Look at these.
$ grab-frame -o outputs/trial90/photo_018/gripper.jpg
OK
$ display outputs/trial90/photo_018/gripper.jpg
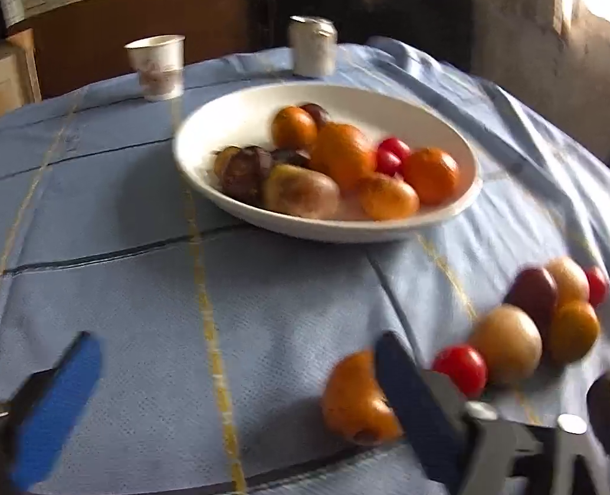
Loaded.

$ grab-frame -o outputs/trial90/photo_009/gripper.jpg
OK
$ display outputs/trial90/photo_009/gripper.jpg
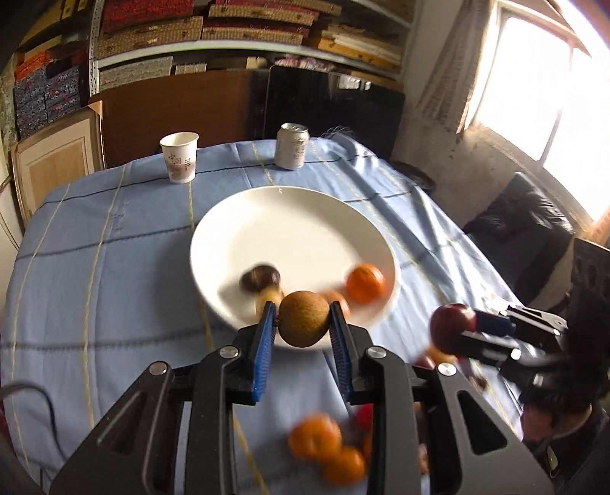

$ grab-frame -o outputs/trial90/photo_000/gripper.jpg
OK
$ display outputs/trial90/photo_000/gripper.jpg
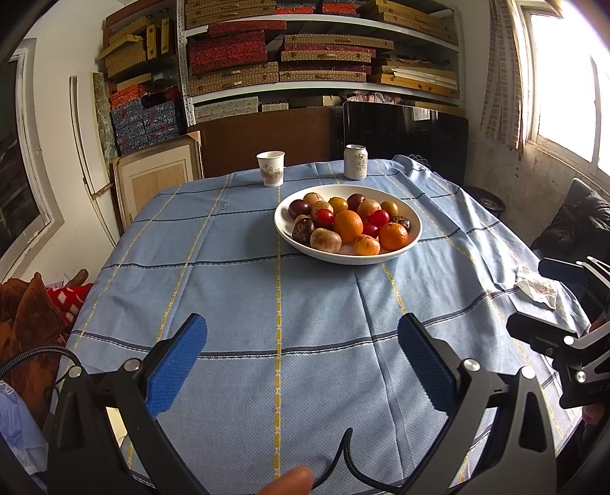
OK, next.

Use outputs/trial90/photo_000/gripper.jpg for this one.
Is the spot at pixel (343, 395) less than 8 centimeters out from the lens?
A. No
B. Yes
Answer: A. No
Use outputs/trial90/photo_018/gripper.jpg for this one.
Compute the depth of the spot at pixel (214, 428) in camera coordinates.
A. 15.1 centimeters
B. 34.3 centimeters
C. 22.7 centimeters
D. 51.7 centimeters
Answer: A. 15.1 centimeters
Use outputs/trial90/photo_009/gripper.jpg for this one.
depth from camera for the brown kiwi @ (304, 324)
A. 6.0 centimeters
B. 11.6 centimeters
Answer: B. 11.6 centimeters
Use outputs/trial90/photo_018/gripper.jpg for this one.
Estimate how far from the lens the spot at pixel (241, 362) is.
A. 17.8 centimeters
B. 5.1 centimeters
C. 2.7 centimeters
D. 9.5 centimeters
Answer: A. 17.8 centimeters
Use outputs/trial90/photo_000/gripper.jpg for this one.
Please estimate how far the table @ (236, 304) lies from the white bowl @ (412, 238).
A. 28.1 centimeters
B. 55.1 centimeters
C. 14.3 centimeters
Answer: A. 28.1 centimeters
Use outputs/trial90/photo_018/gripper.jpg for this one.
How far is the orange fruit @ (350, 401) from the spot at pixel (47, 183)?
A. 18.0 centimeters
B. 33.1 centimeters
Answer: B. 33.1 centimeters
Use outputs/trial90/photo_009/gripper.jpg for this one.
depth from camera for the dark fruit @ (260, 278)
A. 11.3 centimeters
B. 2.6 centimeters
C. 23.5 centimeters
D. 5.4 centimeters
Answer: C. 23.5 centimeters
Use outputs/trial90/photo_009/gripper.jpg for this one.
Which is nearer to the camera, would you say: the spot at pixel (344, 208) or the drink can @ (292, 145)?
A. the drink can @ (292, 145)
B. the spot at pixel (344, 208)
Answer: B. the spot at pixel (344, 208)
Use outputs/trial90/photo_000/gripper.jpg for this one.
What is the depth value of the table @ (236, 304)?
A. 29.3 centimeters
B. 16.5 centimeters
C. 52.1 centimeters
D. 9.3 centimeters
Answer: A. 29.3 centimeters
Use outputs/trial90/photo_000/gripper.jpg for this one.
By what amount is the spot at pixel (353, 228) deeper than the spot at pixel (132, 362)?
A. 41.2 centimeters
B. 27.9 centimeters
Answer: B. 27.9 centimeters
